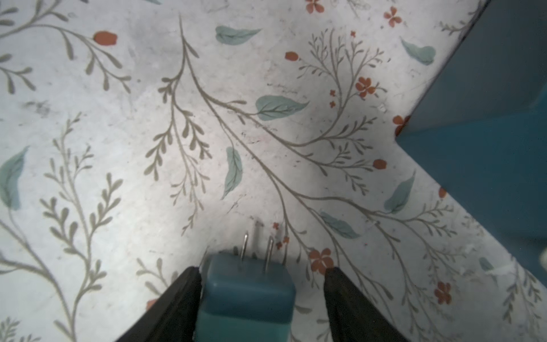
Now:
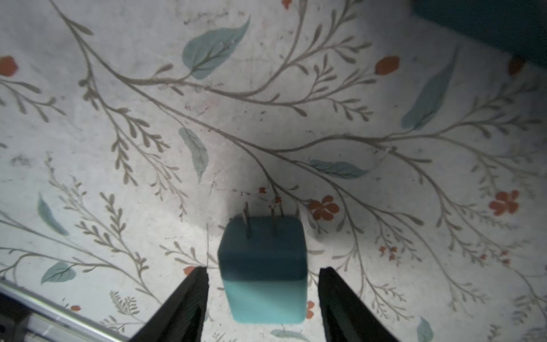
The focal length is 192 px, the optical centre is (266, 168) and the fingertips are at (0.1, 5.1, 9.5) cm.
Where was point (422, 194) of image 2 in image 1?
[393, 268]
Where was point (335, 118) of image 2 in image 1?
[344, 185]
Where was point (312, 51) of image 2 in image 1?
[339, 136]
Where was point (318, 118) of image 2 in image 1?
[334, 181]
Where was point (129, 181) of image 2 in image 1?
[151, 173]
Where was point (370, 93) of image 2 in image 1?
[369, 177]
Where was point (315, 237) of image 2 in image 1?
[306, 291]
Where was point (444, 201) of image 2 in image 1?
[407, 280]
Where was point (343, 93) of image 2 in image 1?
[353, 170]
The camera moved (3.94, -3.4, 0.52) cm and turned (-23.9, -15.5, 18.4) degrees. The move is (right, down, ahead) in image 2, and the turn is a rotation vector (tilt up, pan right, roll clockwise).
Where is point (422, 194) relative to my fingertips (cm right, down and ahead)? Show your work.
Match in image 1: (393, 268)
Lens distortion: small
Without the rotation = (393, 268) rotated by (23.9, 15.5, -18.4) degrees = (487, 134)
Disparity in x = 487 - 422 = 65 px
Pixels from centre = 487 - 266 = 221 px
Depth = (focal length * move right - pixels from centre * move ahead) / disparity = (192 * 3.94 - 221 * 0.52) / 65 = (756.48 - 114.92) / 65 = 641.56 / 65 = 9.9 cm
Right of the camera ~ 8.1 cm
Down from the camera ~ 1.2 cm
Offset = (right, down, depth) - fingertips = (8.1, 1.2, 9.9) - (0.1, 5.1, 9.5) = (8.0, -3.9, 0.4) cm
Is that point where the fingertips would close? no
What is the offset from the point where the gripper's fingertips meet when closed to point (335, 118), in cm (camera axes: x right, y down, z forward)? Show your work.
Match in image 1: (344, 185)
Lens distortion: small
Without the rotation = (344, 185) rotated by (23.9, 15.5, -18.4) degrees = (412, 55)
Disparity in x = 412 - 335 = 77 px
Pixels from centre = 412 - 266 = 146 px
Depth = (focal length * move right - pixels from centre * move ahead) / disparity = (192 * 3.94 - 146 * 0.52) / 77 = (756.48 - 75.92) / 77 = 680.56 / 77 = 8.8 cm
Right of the camera ~ 3.2 cm
Down from the camera ~ -2.1 cm
Offset = (right, down, depth) - fingertips = (3.2, -2.1, 8.8) - (0.1, 5.1, 9.5) = (3.1, -7.2, -0.7) cm
Is that point where the fingertips would close? no
